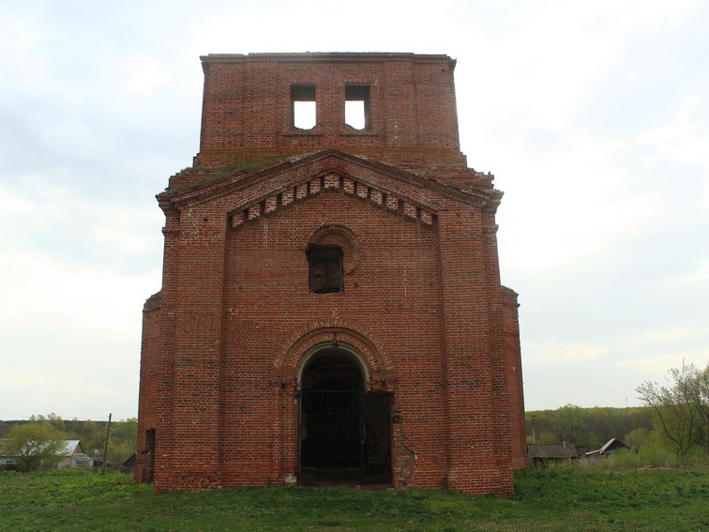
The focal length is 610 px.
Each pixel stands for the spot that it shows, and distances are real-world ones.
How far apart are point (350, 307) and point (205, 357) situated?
10.3 ft

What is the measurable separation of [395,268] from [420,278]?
581mm

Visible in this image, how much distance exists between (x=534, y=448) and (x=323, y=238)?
127 feet

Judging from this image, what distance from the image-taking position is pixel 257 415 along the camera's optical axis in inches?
482

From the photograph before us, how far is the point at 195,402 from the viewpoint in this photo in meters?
12.0

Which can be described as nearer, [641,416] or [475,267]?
[475,267]

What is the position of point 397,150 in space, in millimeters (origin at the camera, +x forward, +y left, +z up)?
(15055, -1050, 2847)

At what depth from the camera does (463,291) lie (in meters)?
12.9

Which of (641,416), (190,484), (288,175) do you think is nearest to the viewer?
(190,484)

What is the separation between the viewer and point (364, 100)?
16.4 m

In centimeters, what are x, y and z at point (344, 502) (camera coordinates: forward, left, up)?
(1071, 17, -415)

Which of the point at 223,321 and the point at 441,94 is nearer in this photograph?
the point at 223,321

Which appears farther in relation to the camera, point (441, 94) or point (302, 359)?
point (441, 94)

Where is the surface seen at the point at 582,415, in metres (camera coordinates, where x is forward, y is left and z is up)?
(72.81, -27.06, -17.67)

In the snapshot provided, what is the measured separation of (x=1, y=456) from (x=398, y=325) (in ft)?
169

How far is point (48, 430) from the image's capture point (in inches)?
1852

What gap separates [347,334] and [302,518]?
4055mm

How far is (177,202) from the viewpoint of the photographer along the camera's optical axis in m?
13.2

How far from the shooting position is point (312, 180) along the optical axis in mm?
13726

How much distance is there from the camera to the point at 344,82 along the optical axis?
15833mm

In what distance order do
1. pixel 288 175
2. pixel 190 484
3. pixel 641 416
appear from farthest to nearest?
pixel 641 416, pixel 288 175, pixel 190 484

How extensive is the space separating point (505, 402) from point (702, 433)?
71.8ft

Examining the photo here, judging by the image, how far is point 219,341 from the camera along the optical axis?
12.4 m
